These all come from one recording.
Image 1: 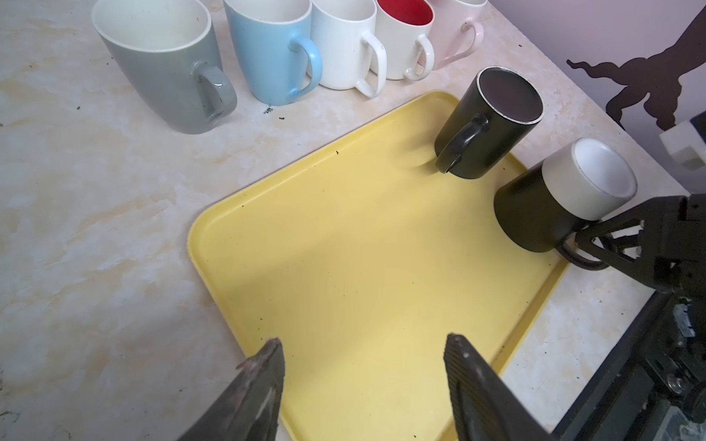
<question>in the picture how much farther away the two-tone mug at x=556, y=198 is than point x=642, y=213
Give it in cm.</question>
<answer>4.4 cm.</answer>
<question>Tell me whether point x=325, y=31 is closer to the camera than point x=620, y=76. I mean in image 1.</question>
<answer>Yes.</answer>
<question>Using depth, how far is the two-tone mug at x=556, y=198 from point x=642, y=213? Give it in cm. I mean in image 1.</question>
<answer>6.0 cm.</answer>
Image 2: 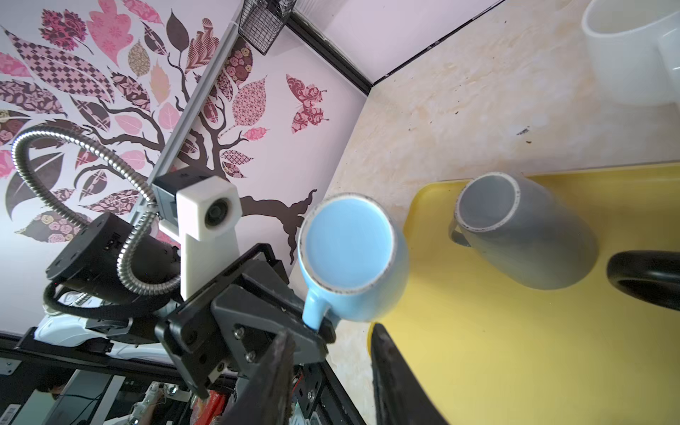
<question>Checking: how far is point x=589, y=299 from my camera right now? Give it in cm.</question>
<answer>19.8 cm.</answer>
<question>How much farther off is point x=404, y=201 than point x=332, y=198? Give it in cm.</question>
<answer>29.5 cm.</answer>
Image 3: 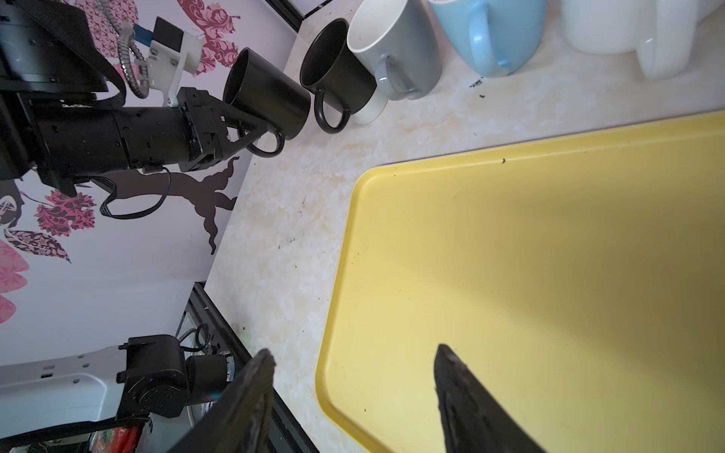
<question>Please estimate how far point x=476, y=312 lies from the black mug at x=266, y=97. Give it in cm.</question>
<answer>32.4 cm.</answer>
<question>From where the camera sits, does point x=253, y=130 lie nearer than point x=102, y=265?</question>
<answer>Yes.</answer>
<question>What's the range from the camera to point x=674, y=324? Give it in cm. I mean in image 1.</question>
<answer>29.7 cm.</answer>
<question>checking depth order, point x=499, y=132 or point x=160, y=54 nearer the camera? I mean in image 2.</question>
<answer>Point x=499, y=132.</answer>
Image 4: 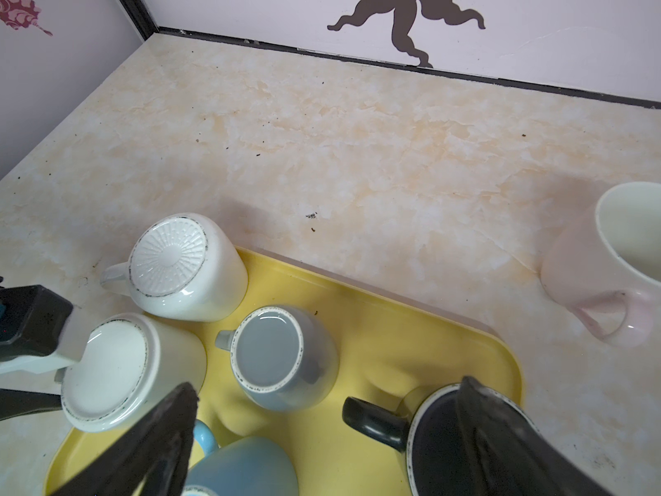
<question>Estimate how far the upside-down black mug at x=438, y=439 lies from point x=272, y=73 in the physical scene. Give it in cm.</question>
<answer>53.4 cm.</answer>
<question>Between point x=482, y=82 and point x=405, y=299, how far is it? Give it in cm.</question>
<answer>36.7 cm.</answer>
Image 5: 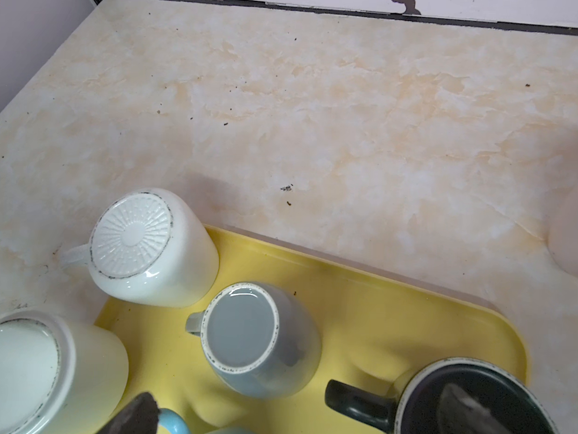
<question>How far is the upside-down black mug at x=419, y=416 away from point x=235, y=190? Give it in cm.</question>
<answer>28.3 cm.</answer>
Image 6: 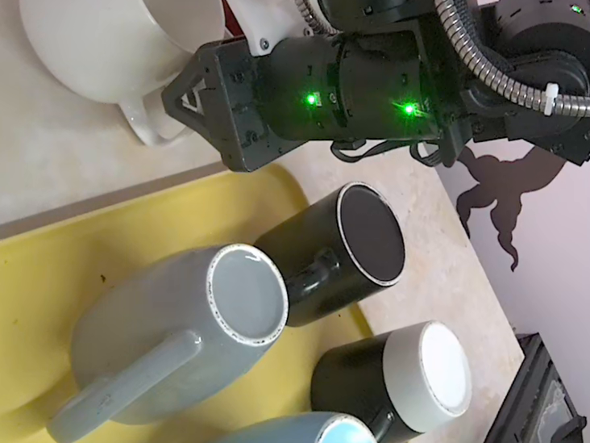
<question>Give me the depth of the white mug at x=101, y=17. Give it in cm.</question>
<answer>34.7 cm.</answer>
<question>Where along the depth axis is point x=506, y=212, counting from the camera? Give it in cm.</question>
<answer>78.1 cm.</answer>
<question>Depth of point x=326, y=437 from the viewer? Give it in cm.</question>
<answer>29.0 cm.</answer>
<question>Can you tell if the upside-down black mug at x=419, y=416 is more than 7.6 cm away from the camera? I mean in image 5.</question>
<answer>Yes.</answer>
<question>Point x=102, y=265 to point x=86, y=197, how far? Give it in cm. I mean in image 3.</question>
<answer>13.9 cm.</answer>
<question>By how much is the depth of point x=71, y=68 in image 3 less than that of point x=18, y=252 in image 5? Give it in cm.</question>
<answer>19.0 cm.</answer>
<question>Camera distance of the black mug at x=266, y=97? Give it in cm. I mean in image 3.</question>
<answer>32.3 cm.</answer>
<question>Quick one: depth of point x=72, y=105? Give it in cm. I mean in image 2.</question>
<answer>56.3 cm.</answer>
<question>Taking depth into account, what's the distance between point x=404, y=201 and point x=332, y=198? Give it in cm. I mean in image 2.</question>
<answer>32.5 cm.</answer>
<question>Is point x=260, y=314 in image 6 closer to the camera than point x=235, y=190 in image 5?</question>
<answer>Yes.</answer>
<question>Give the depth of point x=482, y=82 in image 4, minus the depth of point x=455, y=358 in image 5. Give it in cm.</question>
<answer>26.9 cm.</answer>
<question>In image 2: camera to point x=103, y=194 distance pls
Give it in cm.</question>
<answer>58.8 cm.</answer>
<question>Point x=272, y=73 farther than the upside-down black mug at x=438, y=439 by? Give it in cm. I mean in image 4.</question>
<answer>31.9 cm.</answer>
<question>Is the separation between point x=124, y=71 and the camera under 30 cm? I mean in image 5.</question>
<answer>No.</answer>
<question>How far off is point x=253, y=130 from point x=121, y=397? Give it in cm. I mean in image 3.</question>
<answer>34.6 cm.</answer>
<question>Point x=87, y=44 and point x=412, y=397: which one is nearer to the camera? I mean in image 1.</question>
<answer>Point x=412, y=397.</answer>
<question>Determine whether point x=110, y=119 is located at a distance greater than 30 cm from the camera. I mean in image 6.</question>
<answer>Yes.</answer>
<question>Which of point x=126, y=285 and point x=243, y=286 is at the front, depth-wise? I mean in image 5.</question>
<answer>Point x=243, y=286.</answer>
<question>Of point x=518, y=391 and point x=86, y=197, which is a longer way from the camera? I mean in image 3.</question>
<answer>Point x=86, y=197.</answer>
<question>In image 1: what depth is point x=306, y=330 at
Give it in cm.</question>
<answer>23.3 cm.</answer>
